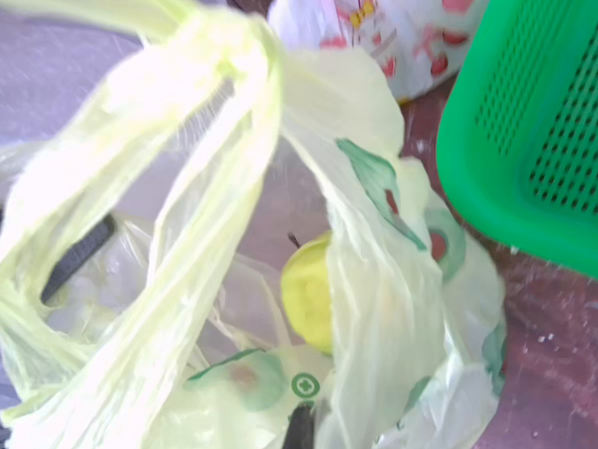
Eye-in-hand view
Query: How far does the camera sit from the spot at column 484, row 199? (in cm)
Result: 20.4cm
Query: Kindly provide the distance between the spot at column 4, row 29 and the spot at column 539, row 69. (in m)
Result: 0.581m
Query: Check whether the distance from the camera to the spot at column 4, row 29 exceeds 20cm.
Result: yes
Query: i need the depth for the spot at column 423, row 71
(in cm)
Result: 31.8cm
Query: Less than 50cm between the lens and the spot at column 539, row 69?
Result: yes
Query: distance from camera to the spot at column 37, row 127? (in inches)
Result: 19.0in
